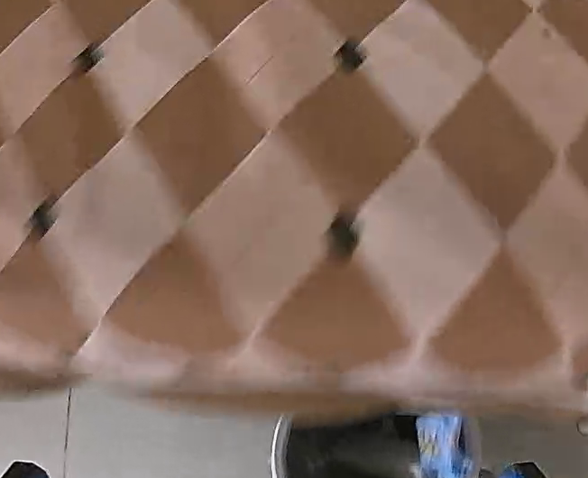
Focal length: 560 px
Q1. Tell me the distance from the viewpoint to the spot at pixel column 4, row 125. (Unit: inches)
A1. Estimated at 8.4 inches.

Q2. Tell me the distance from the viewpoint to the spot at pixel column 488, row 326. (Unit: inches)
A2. Estimated at 7.1 inches.

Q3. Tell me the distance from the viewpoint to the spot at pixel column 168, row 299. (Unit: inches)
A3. Estimated at 7.3 inches.

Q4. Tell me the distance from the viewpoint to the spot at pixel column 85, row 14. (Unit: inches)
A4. Estimated at 9.3 inches.

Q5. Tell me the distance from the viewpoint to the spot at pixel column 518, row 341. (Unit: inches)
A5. Estimated at 7.2 inches.

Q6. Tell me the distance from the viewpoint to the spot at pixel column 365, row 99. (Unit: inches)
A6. Estimated at 8.2 inches.

